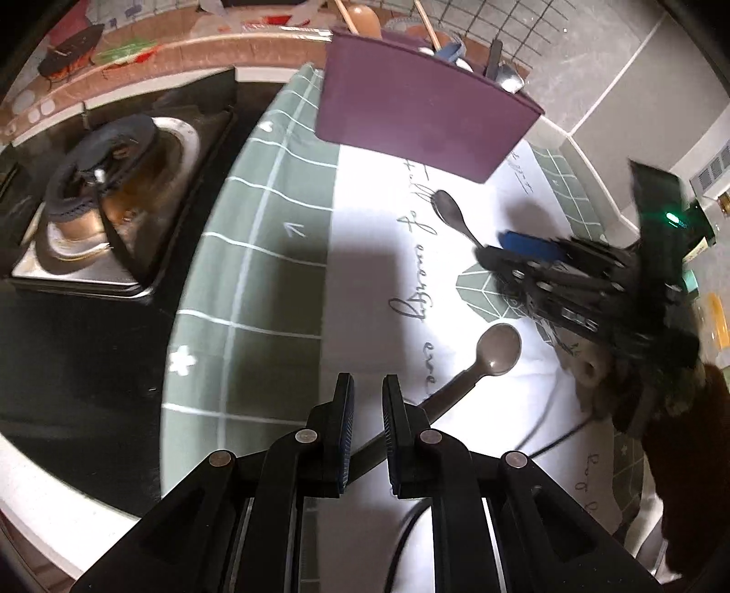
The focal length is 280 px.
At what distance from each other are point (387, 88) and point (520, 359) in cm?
22.7

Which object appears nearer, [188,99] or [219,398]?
[219,398]

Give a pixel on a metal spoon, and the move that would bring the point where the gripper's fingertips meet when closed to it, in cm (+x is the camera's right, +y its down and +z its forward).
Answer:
(449,213), offset (7.0, -11.4, 8.8)

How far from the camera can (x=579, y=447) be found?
16.8 cm

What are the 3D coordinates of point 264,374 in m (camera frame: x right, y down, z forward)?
(-0.052, 0.034, 0.134)

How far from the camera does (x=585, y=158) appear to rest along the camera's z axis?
0.32 metres

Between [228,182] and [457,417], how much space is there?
207 millimetres

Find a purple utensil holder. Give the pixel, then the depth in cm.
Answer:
(419, 117), 18.7 cm

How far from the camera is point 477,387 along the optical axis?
0.17 metres

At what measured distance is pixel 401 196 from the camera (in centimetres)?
21.1

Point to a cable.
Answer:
[563, 439]

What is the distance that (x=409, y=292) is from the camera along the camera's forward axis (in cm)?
17.9

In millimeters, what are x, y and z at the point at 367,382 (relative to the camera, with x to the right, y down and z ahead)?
(1, 40, 149)

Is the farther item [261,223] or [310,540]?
[261,223]

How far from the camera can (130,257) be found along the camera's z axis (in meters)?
0.12

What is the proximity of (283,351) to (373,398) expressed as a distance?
5.5 centimetres

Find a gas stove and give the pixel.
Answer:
(115, 183)

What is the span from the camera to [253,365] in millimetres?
133

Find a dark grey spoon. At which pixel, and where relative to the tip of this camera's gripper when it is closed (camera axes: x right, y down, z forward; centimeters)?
[500, 348], offset (8.5, -0.9, 3.2)

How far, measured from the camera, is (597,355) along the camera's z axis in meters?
0.15

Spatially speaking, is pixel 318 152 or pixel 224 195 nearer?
pixel 224 195

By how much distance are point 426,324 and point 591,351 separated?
13.0 centimetres
